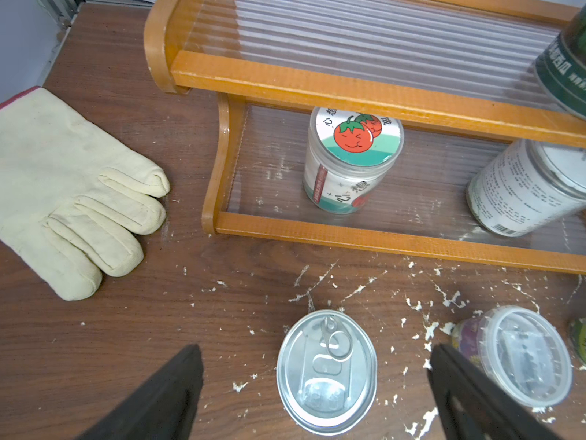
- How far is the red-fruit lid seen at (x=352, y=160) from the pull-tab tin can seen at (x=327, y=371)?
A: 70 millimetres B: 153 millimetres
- B
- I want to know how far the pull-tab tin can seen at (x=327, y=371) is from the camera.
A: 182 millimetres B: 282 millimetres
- A
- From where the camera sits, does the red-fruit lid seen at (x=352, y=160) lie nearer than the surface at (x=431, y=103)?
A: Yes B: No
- B
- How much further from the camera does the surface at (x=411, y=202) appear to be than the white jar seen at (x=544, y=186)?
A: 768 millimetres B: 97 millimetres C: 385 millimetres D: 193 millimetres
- B
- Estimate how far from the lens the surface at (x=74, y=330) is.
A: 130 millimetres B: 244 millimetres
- B
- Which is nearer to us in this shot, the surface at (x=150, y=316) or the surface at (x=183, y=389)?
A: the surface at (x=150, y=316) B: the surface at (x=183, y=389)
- B
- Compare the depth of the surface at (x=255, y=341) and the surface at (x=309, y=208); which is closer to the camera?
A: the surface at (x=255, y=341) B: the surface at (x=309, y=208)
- A
